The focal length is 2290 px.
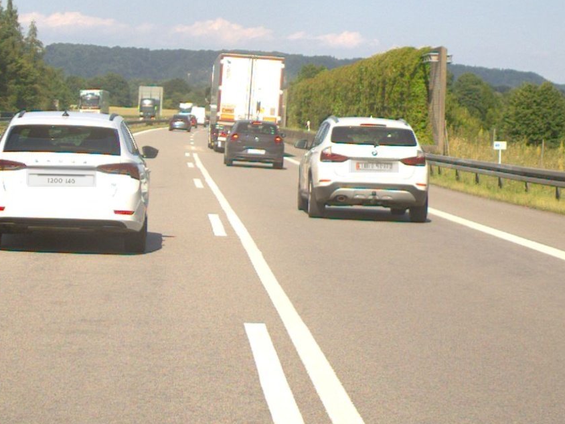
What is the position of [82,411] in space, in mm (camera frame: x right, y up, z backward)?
(-990, -983, -11371)

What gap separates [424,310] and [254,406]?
6.14 m

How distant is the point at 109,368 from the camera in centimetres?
1338

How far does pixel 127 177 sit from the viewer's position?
21.5 meters

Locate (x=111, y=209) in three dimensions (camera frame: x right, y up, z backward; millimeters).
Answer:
(-1592, 22, -21334)

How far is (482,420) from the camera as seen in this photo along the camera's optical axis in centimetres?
1142

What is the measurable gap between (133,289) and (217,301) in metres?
1.30

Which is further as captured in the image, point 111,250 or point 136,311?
point 111,250

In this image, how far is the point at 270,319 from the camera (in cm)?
1662

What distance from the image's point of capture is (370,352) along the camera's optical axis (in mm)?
14522

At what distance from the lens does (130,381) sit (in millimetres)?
12622

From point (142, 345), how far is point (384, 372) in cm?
193

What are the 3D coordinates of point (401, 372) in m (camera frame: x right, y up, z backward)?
(0.69, -0.92, -13.36)

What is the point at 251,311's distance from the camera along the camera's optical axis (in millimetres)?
17232

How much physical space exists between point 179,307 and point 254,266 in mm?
4714

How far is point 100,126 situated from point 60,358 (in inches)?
316

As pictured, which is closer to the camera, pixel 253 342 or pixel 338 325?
pixel 253 342

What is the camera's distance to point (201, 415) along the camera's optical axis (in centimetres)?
1140

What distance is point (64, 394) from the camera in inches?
473

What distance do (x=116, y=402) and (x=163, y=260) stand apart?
1068 cm

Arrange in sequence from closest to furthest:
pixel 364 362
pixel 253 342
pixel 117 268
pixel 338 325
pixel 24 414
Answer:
pixel 24 414 → pixel 364 362 → pixel 253 342 → pixel 338 325 → pixel 117 268

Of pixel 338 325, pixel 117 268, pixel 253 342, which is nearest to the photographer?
pixel 253 342
